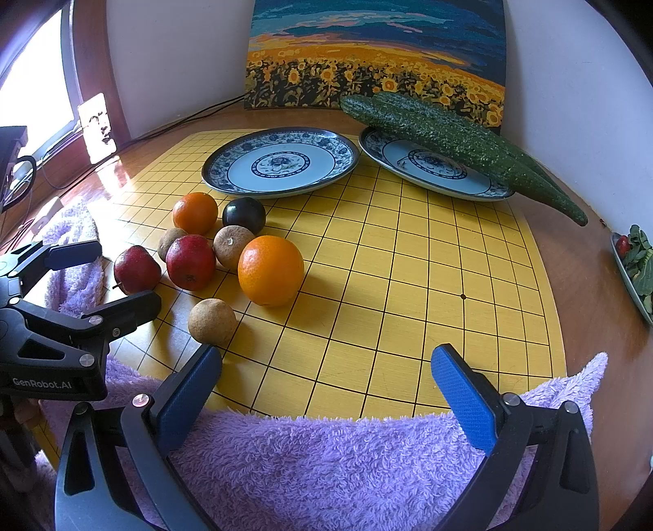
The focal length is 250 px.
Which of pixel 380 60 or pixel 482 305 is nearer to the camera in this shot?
pixel 482 305

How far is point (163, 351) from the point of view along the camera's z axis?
0.111 m

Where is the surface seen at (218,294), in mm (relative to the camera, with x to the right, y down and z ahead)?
(-63, 12, 136)

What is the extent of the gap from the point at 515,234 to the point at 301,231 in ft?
0.606

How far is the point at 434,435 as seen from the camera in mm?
79

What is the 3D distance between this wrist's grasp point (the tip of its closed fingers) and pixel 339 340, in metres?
0.011

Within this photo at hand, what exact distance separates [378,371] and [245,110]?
509 millimetres

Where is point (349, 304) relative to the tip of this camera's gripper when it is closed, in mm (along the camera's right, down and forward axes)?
(11, -20, 4)

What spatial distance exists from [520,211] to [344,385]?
0.245 metres

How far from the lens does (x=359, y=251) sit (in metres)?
0.157

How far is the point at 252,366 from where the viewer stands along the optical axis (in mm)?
111

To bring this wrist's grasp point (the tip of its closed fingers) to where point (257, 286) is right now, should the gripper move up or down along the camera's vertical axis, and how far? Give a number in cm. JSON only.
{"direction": "up", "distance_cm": 3.1}

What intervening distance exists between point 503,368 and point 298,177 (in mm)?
207

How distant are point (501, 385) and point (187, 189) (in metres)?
0.292

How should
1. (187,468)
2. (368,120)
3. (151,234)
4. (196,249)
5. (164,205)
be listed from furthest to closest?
(368,120) > (164,205) > (151,234) > (196,249) > (187,468)

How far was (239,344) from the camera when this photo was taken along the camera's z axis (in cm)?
11.8

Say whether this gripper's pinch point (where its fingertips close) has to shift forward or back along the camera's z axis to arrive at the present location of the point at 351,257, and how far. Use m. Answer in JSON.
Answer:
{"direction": "forward", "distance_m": 0.025}

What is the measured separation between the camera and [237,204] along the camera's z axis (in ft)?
0.491

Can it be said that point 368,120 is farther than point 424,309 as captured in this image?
Yes

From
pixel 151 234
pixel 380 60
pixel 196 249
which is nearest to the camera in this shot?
pixel 196 249

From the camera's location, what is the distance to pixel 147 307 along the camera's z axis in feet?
0.360

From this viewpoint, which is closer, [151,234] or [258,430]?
[258,430]

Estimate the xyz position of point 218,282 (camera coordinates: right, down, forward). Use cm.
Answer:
(-6.5, 0.5, 14.1)

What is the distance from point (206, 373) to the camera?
0.087 metres

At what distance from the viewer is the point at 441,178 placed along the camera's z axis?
21.2 centimetres

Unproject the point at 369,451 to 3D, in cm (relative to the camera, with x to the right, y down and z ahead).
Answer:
(1.6, 6.7, 7.6)

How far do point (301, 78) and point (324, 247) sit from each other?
39.2cm
